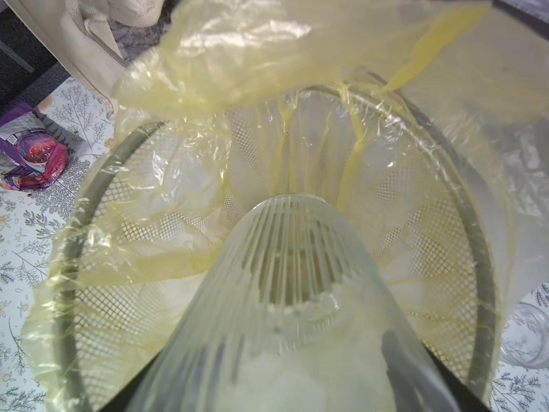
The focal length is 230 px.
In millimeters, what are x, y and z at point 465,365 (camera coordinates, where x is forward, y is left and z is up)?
(116, -103, -80)

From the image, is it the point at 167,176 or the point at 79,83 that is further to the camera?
the point at 79,83

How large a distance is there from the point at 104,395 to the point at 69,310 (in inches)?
1.70

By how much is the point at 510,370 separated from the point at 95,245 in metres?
0.551

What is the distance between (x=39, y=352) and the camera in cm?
11.6

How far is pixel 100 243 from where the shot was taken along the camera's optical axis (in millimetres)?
140

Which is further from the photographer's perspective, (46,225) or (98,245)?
(46,225)

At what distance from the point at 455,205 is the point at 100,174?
21.5 cm

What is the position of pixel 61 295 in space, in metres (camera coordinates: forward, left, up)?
(0.124, 0.108, -0.042)

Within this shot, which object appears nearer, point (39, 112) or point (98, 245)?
point (98, 245)

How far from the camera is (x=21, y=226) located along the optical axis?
423mm

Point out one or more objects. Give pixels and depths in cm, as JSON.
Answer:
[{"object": "short jar", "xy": [527, 342], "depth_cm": 33.9}]

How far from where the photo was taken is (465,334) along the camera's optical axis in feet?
0.402

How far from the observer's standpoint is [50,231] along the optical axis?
419 millimetres

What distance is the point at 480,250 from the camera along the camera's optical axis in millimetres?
125

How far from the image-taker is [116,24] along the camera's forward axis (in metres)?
0.356

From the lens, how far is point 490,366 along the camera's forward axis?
0.109 m

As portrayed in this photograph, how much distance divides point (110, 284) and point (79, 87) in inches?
21.20
